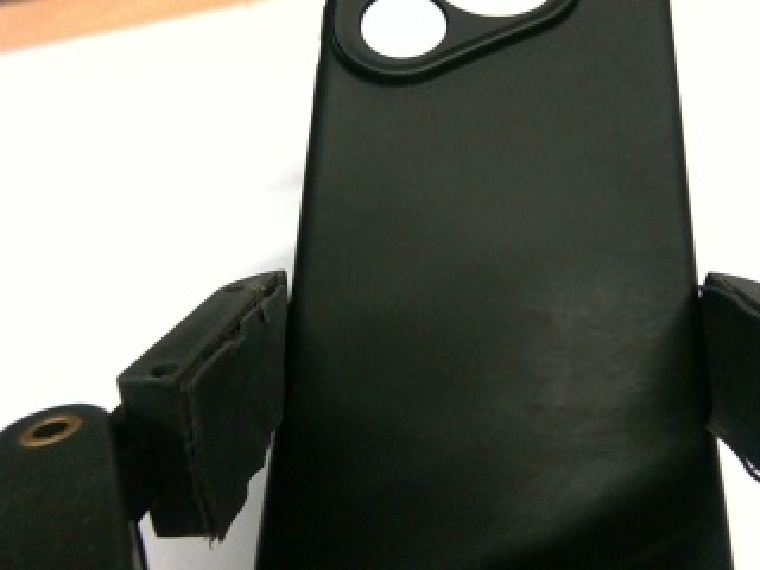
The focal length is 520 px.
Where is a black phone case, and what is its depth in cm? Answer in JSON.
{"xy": [495, 445], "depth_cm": 7.8}
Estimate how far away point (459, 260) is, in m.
0.09
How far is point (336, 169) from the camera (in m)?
0.09
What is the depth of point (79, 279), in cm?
18.4
